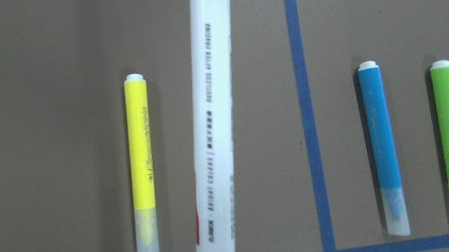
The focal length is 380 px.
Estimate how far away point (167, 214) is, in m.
0.28
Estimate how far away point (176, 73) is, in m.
0.29
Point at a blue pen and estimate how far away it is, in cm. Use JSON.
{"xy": [372, 87], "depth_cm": 28.6}
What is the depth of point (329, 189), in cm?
29.1
